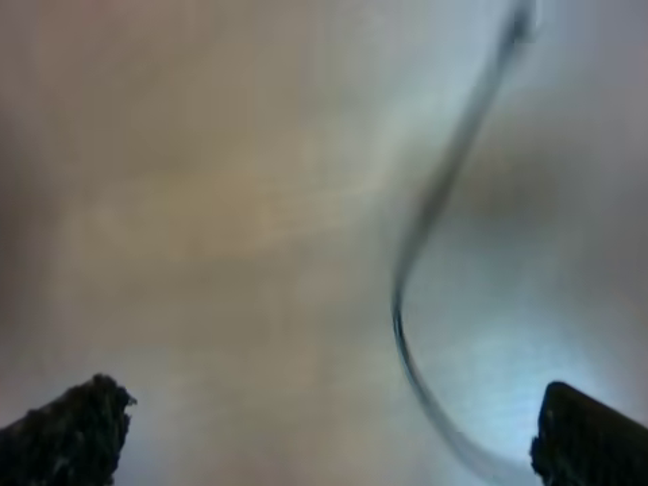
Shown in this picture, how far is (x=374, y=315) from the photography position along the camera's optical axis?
295 millimetres

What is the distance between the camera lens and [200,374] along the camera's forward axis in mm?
361

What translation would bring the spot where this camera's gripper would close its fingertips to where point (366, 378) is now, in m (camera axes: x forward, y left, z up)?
(0.215, -0.027, -0.062)

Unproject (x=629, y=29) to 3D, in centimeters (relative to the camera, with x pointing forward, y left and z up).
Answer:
(20.8, -15.1, 10.5)

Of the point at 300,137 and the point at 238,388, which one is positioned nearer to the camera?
the point at 300,137

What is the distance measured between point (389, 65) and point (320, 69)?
42 millimetres

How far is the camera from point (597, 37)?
0.21m

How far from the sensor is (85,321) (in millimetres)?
390

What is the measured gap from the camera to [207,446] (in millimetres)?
379

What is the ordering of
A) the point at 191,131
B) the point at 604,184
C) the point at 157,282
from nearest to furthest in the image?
the point at 604,184 < the point at 191,131 < the point at 157,282

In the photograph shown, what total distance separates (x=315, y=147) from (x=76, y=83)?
194mm

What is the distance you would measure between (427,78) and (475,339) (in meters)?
0.16

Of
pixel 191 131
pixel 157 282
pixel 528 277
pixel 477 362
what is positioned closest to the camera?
pixel 528 277

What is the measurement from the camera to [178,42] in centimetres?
29.2

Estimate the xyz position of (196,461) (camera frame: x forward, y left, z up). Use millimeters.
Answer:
(389, 112, -192)

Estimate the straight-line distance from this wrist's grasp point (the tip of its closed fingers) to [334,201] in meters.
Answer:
0.20

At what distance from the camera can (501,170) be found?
0.24 meters

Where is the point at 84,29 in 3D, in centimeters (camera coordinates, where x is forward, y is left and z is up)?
(31.3, 17.0, 15.2)

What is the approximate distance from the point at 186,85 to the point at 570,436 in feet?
0.96

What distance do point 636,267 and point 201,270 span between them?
28.2 centimetres

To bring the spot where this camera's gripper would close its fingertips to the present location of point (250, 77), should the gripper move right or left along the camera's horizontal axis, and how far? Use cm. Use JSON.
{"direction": "left", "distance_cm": 5.0}

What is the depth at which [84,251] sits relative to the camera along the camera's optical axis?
0.37 metres

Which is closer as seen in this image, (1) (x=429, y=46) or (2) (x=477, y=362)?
(1) (x=429, y=46)

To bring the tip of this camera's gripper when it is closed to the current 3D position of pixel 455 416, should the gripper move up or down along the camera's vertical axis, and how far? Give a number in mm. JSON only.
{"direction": "down", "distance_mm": 83}

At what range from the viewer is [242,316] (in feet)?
1.09

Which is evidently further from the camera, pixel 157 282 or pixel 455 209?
pixel 157 282

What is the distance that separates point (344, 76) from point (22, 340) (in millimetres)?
394
